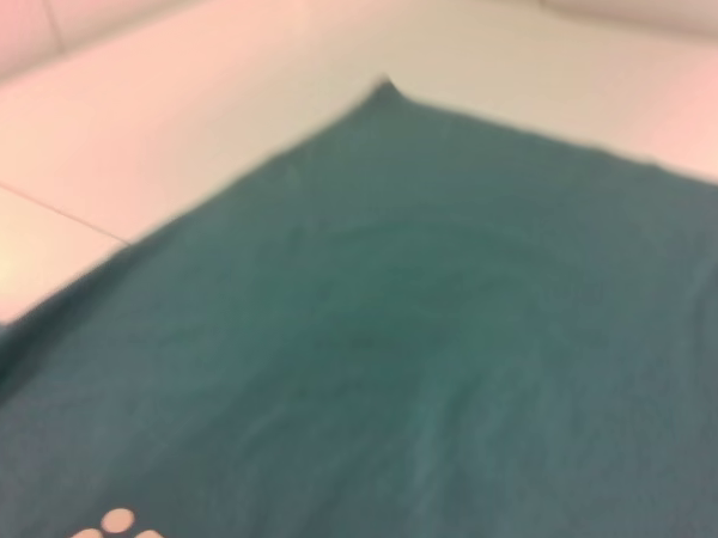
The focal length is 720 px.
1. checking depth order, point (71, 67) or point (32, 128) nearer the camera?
Point (32, 128)
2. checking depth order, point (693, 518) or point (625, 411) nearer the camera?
Point (693, 518)
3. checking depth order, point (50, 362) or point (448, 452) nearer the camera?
Point (448, 452)
